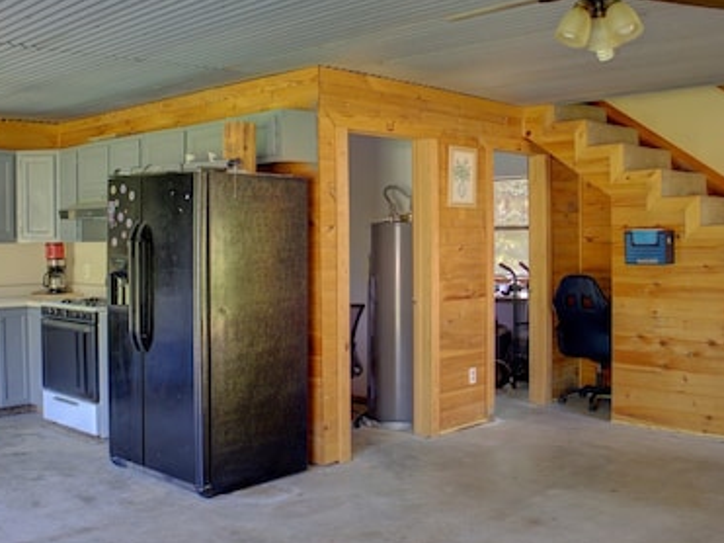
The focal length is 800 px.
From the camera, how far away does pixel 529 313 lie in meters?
6.77

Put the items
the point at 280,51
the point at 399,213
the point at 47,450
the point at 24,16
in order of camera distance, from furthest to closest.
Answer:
the point at 399,213 > the point at 47,450 > the point at 280,51 > the point at 24,16

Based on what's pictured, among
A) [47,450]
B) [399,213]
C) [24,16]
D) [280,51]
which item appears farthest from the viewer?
[399,213]

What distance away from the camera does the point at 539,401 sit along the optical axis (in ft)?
22.1

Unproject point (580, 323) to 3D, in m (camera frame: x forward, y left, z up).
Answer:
(6.44, -1.69, -0.40)

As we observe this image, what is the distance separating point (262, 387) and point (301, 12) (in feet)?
6.68

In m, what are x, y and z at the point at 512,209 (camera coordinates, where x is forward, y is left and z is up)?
(8.60, -1.58, 0.66)

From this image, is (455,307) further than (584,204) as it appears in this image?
No

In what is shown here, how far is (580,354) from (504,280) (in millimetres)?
1830

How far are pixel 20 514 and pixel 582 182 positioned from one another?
5.12 m

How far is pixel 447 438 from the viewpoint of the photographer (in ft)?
18.1

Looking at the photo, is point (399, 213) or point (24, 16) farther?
point (399, 213)

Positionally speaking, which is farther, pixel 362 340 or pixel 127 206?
pixel 362 340

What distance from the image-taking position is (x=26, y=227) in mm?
6454

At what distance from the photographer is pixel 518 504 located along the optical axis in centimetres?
420

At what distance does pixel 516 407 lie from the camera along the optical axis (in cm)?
660

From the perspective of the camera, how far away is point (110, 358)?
4694mm

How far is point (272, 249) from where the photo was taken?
4.46m

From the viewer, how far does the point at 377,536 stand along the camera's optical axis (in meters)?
3.71

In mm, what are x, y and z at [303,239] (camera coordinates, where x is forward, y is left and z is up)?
(4613, 344, 188)

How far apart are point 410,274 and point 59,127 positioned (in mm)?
3623

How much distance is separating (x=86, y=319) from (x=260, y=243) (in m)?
1.77

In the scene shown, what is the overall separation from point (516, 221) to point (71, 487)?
558 centimetres
